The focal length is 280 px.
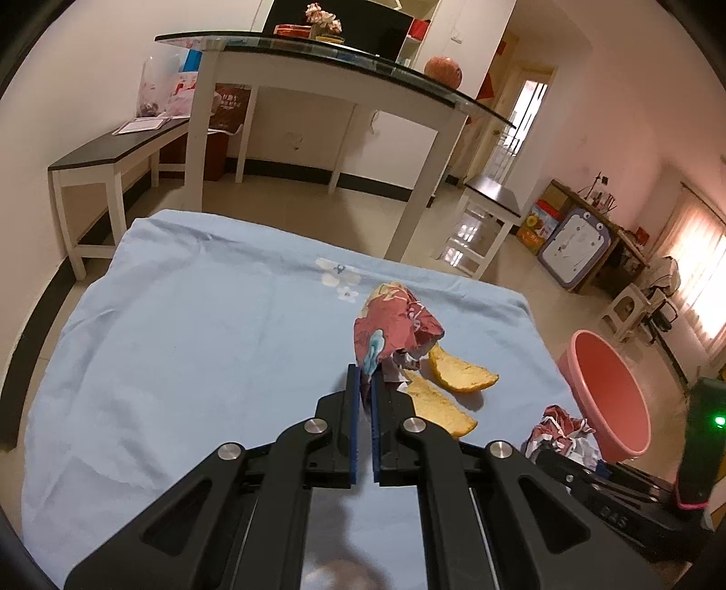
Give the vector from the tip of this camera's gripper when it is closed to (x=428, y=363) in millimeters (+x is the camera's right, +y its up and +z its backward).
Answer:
(58, -22, -112)

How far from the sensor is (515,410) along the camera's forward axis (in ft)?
0.74

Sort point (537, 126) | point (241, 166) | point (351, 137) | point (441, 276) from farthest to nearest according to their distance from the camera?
point (537, 126) > point (351, 137) > point (241, 166) > point (441, 276)

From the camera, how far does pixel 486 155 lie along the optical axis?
2880 millimetres

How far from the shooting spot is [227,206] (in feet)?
4.12

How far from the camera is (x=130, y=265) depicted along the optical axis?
0.648 feet

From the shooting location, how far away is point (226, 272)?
24.4 centimetres

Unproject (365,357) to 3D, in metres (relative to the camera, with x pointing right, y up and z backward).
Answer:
(0.001, -0.025, -0.118)

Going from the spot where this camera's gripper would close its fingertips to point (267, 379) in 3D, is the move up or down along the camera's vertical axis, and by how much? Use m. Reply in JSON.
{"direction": "down", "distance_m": 0.022}

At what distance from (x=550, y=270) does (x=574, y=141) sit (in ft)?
4.56

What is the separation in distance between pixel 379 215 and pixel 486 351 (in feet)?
4.96

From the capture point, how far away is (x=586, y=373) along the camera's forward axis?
363 millimetres

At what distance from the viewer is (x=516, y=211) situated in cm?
117.4

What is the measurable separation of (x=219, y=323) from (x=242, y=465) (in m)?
0.17

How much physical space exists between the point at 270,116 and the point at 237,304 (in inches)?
65.64

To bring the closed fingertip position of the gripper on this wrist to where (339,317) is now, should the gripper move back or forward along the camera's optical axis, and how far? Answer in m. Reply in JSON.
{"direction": "forward", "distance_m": 0.122}

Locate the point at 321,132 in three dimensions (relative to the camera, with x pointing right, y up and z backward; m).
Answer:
(-0.264, 1.059, -1.532)

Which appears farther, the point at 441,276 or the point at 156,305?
the point at 441,276

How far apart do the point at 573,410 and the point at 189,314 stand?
397mm

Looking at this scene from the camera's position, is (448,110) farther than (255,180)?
No

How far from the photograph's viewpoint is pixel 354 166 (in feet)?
5.75

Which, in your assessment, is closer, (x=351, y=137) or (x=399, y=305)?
(x=399, y=305)

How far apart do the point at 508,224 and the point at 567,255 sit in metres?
1.36

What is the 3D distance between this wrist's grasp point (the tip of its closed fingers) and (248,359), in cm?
10.4

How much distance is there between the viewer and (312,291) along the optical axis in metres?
0.27

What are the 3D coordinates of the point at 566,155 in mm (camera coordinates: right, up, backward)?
(1994, 1420, -1938)

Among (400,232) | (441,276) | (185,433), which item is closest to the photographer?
(185,433)
